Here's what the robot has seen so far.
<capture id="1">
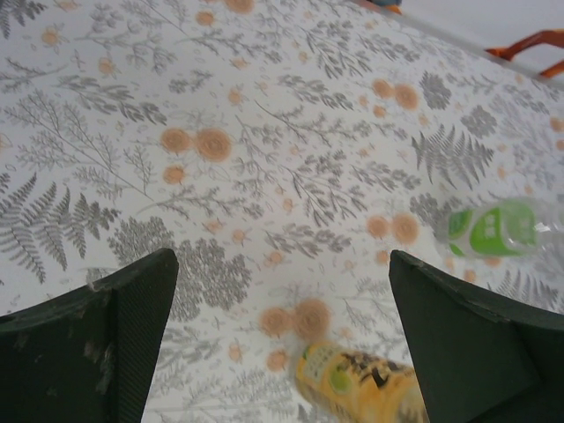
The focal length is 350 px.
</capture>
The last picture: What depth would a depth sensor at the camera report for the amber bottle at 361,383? ~24.6cm
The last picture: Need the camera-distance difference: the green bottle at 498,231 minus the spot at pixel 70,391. ~29.2cm
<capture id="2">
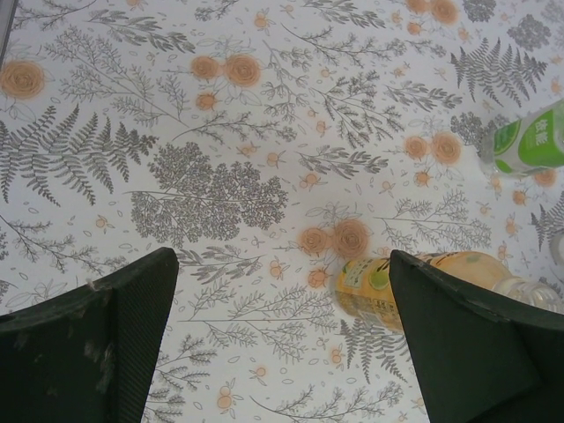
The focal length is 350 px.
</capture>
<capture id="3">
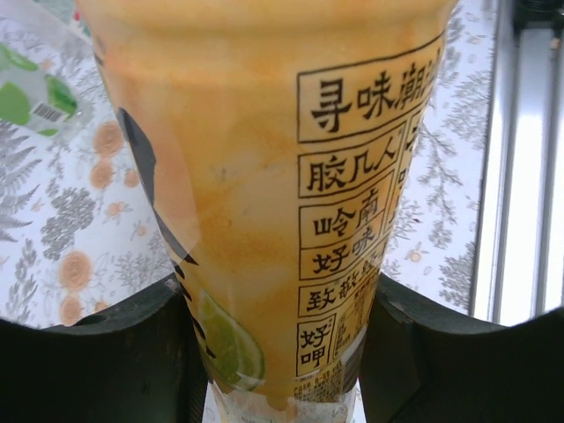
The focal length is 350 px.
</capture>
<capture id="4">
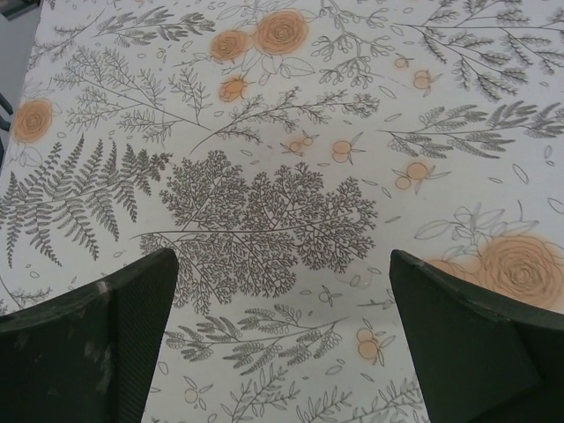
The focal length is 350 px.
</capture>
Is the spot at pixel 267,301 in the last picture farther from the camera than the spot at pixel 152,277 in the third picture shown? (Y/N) N
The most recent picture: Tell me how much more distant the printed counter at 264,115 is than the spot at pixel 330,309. ~4.0cm
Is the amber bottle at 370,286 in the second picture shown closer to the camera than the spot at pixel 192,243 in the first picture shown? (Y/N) Y
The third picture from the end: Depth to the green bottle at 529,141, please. ~36.2cm
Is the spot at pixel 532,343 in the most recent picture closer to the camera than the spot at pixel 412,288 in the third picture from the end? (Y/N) Y
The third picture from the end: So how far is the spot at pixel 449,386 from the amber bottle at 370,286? ~18.8cm
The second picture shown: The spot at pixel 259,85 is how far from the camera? ~38.3cm
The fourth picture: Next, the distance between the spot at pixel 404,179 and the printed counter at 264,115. ~10.3cm
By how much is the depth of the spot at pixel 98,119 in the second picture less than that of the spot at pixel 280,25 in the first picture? 10.8cm
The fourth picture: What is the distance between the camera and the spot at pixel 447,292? ~9.4cm
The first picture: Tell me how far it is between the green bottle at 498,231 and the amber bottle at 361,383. ~23.8cm
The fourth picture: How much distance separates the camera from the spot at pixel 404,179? ~20.8cm
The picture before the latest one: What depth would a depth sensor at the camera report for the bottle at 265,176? ~4.9cm
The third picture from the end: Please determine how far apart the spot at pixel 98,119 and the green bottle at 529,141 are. ~44.6cm
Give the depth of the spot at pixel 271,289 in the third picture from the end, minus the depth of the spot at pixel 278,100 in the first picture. -7.3cm
